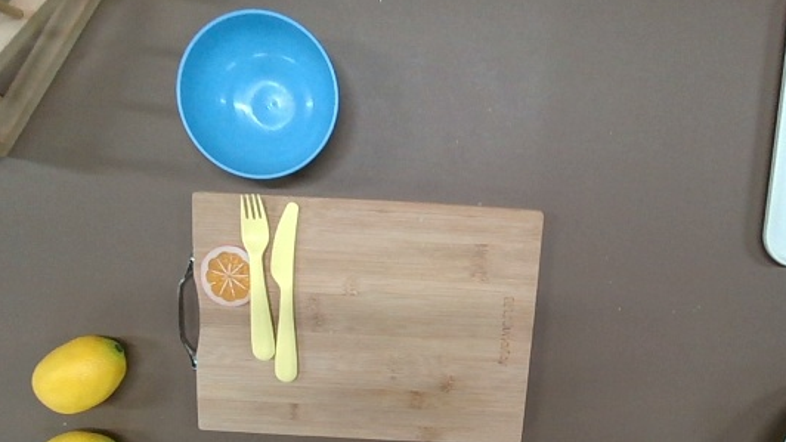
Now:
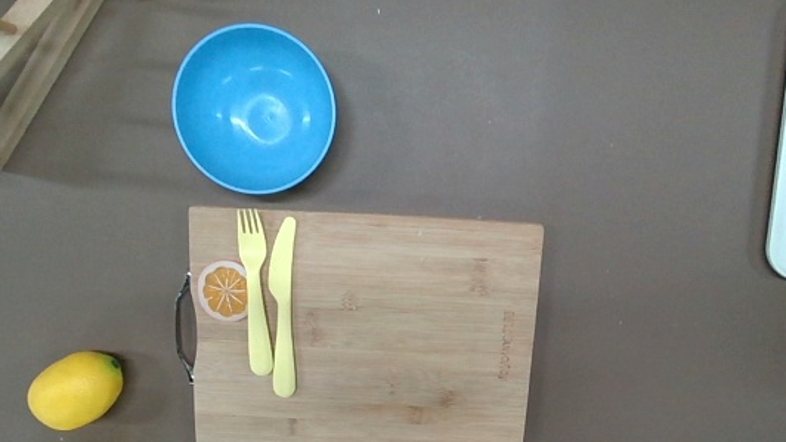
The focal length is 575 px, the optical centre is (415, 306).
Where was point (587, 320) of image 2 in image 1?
[586, 306]
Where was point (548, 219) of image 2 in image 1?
[548, 206]
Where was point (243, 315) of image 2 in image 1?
[245, 300]
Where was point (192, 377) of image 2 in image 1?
[195, 362]
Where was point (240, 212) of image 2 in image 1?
[243, 197]
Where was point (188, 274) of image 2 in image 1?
[191, 259]
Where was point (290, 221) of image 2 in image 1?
[292, 206]
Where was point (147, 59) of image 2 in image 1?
[151, 46]
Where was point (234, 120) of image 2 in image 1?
[237, 106]
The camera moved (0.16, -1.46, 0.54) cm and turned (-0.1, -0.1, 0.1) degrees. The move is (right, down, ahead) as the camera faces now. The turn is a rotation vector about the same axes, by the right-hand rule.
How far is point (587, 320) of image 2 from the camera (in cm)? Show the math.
In image 1: (586, 306)
Lens distortion: small
With the camera's turn undone = (586, 306) rotated by (0.1, 0.1, -0.1) degrees = (587, 305)
Parallax in y = 305 - 320 = -15 px
Pixels from centre = 305 - 306 = -1 px
Depth = (focal length * move down - pixels from centre * move ahead) / parallax = (575 * (-1.46) - (-1) * 0.54) / (-15) = (-839.5 - (-0.54)) / (-15) = -838.96 / (-15) = 55.9 cm
